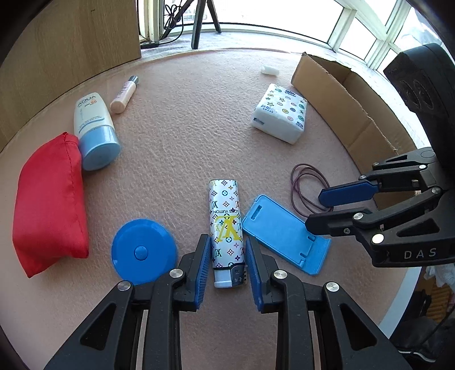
> To swap the lighter and the sunscreen, which way should someone at the camera slide the lighter, left or right?
Left.
> Reading the scene left to right like a line of text, which comes first, the sunscreen or the lighter?
The sunscreen.
